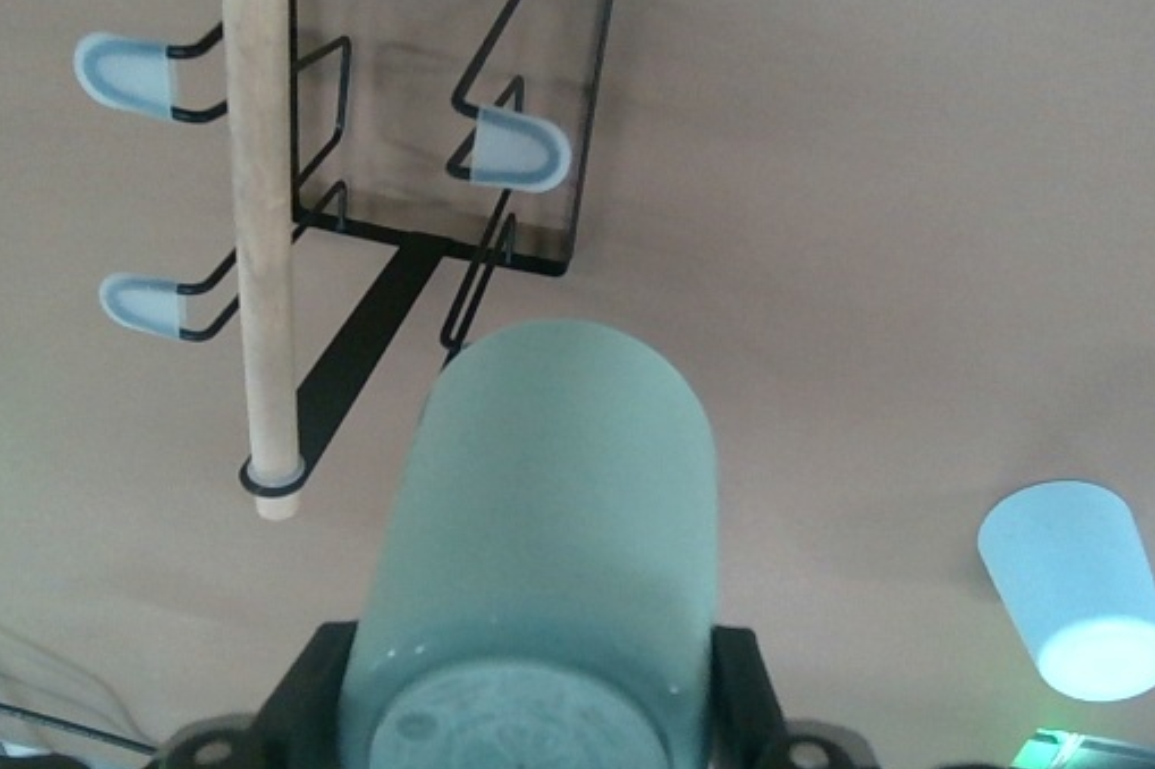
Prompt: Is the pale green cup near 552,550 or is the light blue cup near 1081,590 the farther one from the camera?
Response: The light blue cup

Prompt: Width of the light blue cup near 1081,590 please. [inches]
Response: 2.6 in

